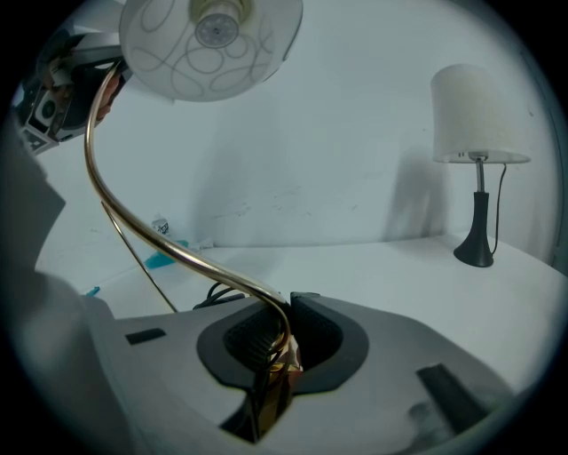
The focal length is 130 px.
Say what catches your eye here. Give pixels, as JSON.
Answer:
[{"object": "shade", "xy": [208, 39]}]

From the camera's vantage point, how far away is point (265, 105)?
33.0 centimetres

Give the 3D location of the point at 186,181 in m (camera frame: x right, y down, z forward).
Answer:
(-0.435, -0.200, 0.502)

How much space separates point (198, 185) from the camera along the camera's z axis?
48.2 cm

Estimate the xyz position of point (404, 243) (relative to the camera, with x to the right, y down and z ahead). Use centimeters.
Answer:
(31.3, 4.3, 28.1)

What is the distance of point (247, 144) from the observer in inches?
14.97

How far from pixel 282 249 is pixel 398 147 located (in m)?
0.431

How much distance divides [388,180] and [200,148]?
2.154 ft

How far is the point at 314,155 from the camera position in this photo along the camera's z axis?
33.1 centimetres

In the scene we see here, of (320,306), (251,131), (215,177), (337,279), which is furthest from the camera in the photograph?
(215,177)

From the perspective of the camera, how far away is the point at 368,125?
0.266 m

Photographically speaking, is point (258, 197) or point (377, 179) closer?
point (377, 179)

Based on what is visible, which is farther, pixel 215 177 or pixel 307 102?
pixel 215 177

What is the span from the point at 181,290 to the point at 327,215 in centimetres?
39.9

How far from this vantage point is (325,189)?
34.5 centimetres

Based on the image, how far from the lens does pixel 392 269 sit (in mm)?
200

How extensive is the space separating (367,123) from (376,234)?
0.298 meters

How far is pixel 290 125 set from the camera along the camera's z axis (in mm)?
327
